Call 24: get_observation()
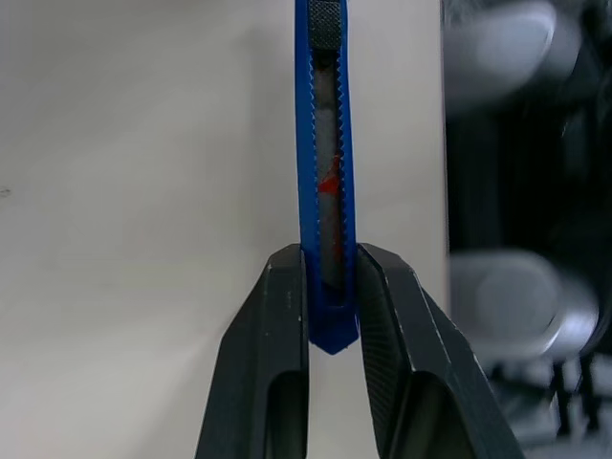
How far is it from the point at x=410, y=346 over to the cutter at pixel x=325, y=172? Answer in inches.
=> 1.9
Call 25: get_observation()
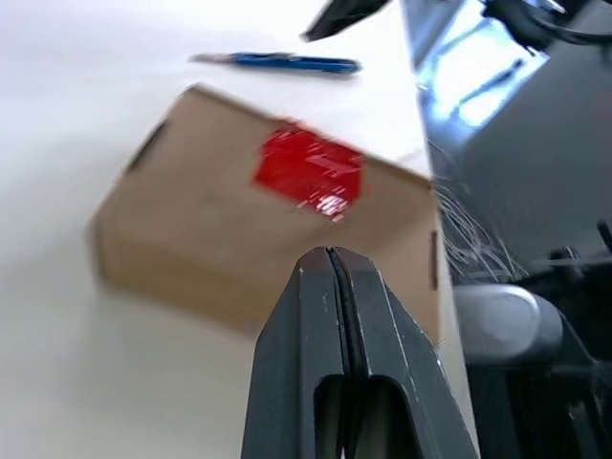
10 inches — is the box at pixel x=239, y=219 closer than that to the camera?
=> Yes
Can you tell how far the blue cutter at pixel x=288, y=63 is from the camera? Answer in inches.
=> 11.5
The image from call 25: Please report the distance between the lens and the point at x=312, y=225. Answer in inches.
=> 6.5
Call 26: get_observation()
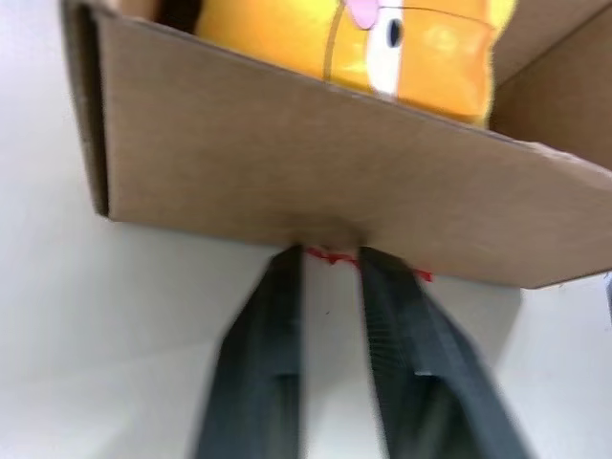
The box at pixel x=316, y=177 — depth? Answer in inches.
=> 2.8
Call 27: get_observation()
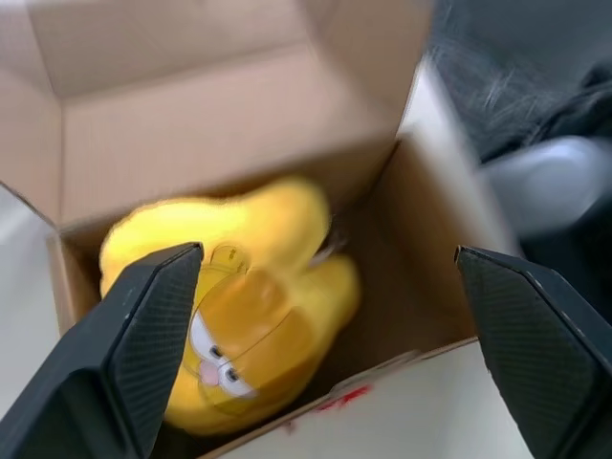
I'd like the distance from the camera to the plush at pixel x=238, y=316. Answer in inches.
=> 5.7
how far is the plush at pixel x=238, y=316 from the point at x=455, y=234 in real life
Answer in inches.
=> 4.2
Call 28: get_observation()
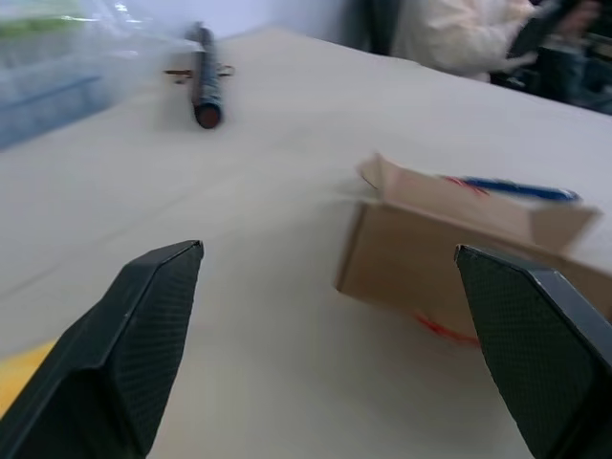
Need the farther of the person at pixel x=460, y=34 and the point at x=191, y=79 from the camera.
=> person at pixel x=460, y=34
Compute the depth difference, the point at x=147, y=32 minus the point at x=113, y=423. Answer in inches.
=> 18.8
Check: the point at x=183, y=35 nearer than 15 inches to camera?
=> No
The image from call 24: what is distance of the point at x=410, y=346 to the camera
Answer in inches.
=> 2.4
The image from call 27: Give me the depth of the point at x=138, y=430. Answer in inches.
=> 2.5
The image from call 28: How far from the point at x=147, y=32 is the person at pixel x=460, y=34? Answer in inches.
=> 29.5
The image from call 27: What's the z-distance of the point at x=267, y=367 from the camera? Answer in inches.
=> 5.7
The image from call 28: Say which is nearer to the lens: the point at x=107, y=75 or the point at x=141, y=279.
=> point at x=141, y=279
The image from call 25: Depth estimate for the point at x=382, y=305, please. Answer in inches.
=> 2.7
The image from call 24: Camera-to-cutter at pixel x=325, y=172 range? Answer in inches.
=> 3.7
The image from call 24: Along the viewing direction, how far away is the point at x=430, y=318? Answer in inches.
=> 2.6
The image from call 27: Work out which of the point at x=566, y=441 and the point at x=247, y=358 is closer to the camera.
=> point at x=566, y=441
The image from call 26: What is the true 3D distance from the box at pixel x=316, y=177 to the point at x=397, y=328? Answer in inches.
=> 1.2
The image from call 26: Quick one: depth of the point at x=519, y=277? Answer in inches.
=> 5.1
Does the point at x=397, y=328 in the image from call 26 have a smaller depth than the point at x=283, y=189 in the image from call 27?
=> Yes
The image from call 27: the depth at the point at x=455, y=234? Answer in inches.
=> 7.1
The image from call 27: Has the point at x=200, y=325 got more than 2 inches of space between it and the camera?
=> Yes
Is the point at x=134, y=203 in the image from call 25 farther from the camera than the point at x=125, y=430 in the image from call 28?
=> Yes
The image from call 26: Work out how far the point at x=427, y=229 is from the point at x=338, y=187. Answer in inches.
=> 1.2
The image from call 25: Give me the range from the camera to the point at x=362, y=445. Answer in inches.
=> 2.5
